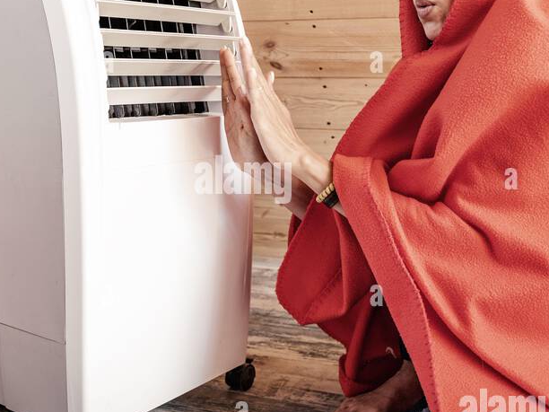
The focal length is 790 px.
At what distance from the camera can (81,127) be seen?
1.17 m

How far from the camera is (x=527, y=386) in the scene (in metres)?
1.06

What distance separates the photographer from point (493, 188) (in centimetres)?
110

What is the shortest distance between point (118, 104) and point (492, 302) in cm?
64

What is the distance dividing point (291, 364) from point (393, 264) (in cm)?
76

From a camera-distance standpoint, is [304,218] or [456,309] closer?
[456,309]

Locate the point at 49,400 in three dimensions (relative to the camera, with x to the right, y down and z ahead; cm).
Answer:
(-39, 33, 133)

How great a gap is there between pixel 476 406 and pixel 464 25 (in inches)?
21.8

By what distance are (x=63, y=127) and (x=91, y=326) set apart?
0.32 metres

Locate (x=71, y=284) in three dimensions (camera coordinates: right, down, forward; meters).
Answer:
(-0.32, 0.12, 1.23)

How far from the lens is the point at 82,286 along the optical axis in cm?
122

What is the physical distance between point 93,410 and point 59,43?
591 mm

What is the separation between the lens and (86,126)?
3.85 feet

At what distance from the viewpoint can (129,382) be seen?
4.40 feet

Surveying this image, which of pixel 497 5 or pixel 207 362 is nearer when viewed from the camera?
pixel 497 5

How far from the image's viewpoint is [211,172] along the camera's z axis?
4.65ft

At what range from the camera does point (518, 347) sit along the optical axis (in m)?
1.09

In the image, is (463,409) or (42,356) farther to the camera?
(42,356)

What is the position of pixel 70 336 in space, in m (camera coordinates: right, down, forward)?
(-0.33, 0.21, 1.25)

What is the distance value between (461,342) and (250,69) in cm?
56

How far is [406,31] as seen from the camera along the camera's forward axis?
4.53 ft
